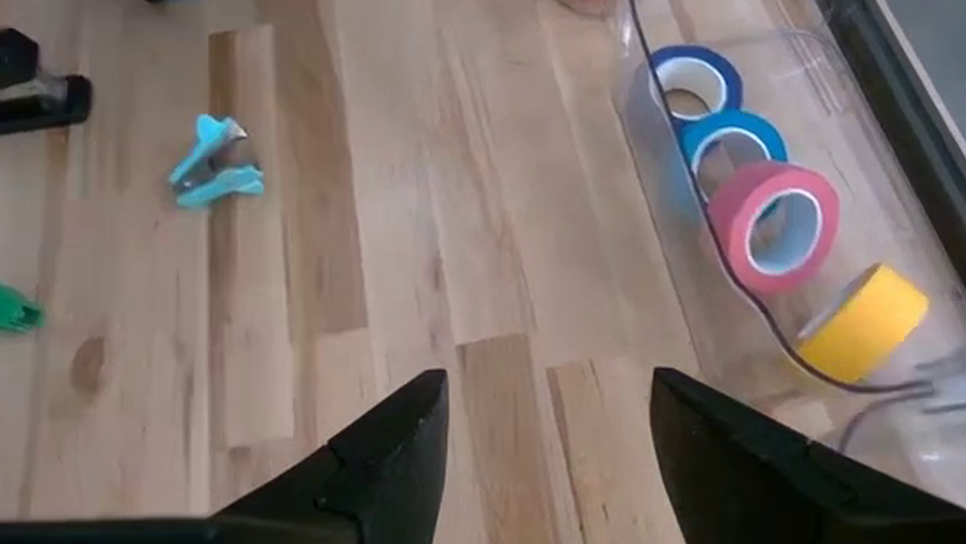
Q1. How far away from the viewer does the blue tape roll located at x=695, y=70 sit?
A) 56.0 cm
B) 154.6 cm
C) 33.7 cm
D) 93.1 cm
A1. C

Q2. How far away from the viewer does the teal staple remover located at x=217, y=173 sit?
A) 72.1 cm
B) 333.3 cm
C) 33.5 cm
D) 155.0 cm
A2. C

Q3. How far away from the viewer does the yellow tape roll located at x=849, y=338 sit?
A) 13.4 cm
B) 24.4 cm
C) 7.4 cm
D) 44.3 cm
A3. B

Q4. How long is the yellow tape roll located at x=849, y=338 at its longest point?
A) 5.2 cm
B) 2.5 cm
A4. A

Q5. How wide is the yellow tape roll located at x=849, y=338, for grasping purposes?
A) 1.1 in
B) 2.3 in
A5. A

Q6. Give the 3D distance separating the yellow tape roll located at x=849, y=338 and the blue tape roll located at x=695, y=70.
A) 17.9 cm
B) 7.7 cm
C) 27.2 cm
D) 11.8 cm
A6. A

